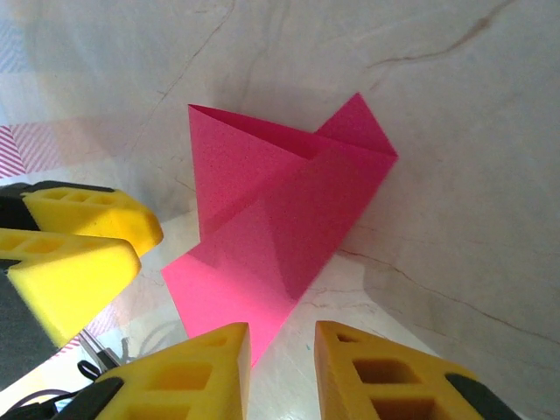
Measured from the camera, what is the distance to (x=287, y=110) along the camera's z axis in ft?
0.34

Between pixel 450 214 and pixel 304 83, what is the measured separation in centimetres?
5.1

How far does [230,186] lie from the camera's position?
0.12 metres

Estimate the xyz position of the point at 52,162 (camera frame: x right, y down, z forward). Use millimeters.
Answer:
(-246, -54, 374)

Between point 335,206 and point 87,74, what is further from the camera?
point 87,74

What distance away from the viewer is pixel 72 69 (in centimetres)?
23.7

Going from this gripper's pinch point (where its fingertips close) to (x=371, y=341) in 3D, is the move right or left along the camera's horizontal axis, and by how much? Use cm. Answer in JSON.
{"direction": "right", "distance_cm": 2.0}

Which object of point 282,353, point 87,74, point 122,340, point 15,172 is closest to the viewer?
point 282,353

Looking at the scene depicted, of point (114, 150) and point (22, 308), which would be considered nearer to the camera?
point (22, 308)

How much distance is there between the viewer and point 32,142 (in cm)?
42.8

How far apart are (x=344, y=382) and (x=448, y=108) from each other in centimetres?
5.8

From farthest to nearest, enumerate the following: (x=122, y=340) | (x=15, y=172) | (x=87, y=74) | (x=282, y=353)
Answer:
1. (x=15, y=172)
2. (x=122, y=340)
3. (x=87, y=74)
4. (x=282, y=353)

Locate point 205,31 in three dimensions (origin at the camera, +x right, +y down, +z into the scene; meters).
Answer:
(-0.025, -0.063, 0.120)

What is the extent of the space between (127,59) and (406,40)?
0.15 m

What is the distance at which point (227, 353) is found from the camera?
73mm

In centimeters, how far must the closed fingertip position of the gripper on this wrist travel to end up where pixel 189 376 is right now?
2.9

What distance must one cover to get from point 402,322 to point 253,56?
0.297ft

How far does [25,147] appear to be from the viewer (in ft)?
1.57

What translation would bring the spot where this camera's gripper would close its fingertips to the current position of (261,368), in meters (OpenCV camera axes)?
(-0.008, 0.039, 0.069)

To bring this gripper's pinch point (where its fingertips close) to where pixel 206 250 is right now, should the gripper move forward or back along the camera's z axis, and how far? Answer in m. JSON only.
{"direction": "forward", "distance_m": 0.027}

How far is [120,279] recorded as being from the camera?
132mm

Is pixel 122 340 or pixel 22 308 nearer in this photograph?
pixel 22 308

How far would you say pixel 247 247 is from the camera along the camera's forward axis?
0.354 feet

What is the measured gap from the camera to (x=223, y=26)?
0.11m

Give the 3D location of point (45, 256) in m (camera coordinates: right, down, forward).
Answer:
(-0.080, 0.016, 0.118)

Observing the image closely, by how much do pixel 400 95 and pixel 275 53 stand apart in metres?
0.04

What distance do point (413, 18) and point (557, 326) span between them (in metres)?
0.07
